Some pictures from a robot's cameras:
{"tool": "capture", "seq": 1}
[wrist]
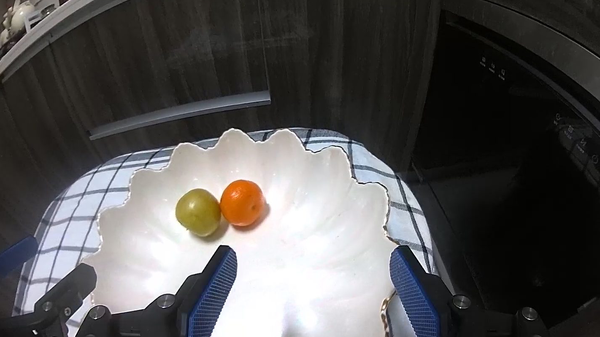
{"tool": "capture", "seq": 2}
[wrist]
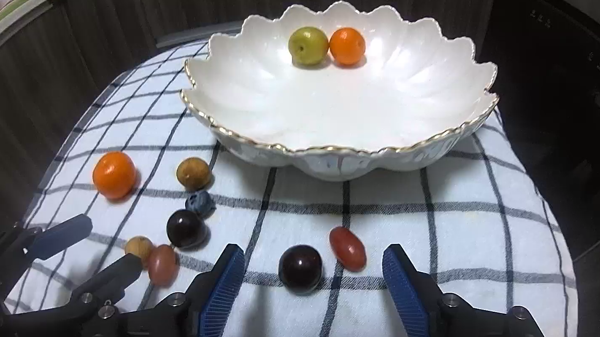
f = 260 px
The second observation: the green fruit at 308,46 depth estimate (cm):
26.7
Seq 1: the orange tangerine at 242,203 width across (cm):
4.7
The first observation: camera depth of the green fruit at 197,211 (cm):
23.6
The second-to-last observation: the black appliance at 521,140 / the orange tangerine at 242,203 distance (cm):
41.7
